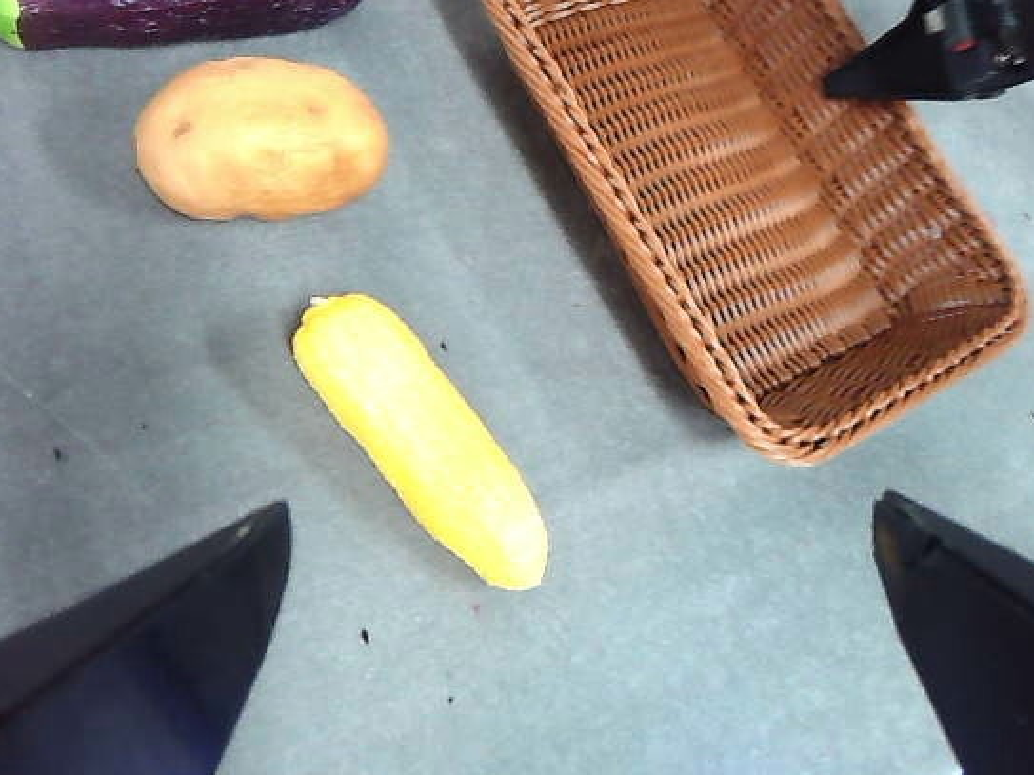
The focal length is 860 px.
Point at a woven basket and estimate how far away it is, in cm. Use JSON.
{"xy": [823, 277], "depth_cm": 46.4}
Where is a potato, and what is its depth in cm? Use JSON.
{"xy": [273, 139], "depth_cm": 32.7}
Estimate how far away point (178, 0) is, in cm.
36.1
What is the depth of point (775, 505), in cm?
41.1
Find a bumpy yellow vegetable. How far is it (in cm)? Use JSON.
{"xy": [362, 357], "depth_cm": 31.8}
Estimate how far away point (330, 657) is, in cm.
31.2
